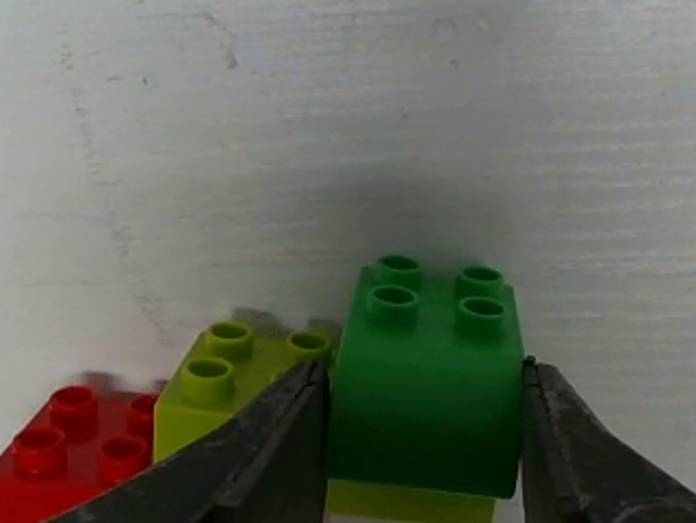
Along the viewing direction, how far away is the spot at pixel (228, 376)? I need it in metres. 0.161 m.
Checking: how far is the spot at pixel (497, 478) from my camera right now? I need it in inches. 5.3 in.
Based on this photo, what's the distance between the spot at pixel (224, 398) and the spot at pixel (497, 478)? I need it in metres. 0.054 m.
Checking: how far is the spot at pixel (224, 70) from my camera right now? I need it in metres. 0.172 m.
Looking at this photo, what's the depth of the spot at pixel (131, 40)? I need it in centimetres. 17.2 cm.
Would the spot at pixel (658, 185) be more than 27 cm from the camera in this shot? No.
